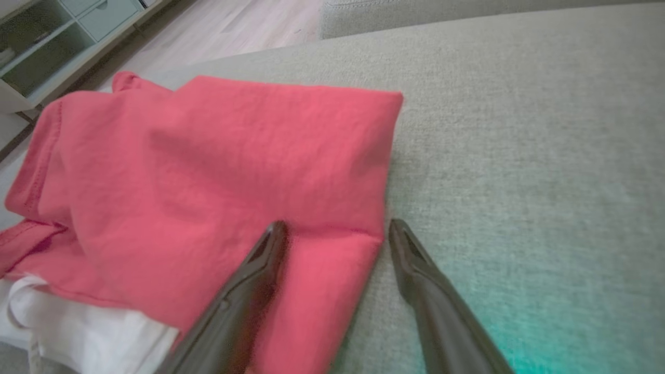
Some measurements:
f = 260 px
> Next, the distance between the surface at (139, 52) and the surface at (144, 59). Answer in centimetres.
around 23.6 centimetres
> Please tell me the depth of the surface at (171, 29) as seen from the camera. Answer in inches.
around 70.9 inches
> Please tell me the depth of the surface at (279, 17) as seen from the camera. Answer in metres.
around 1.297 metres
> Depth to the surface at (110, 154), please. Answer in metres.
around 0.123 metres
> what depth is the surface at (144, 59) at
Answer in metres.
around 1.623 metres
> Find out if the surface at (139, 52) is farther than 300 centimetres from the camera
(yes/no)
no
